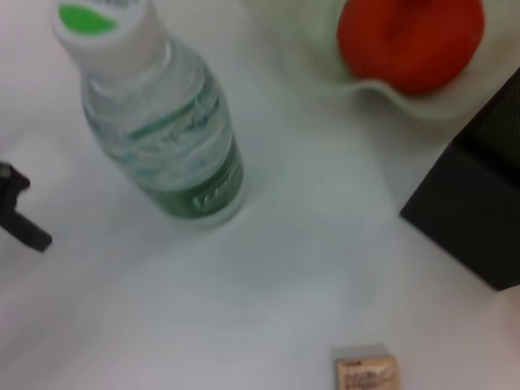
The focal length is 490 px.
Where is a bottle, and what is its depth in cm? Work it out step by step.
Location: (162, 138)
Edge pixels: (91, 128), (216, 80)
Apparent size = √((216 - 91)² + (128 - 80)²) = 134 px
True size ≈ 5.4 cm
Distance from the camera = focal length × true size / apparent size = 490 × 5.4 / 134 = 19.7 cm
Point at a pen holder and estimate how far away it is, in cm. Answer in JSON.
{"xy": [480, 204], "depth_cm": 22.1}
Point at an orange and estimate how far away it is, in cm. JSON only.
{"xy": [411, 41], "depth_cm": 29.2}
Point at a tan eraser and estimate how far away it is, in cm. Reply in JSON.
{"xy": [367, 372], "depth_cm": 26.7}
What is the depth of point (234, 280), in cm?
29.8
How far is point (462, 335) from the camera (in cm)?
28.0
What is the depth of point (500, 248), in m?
0.241
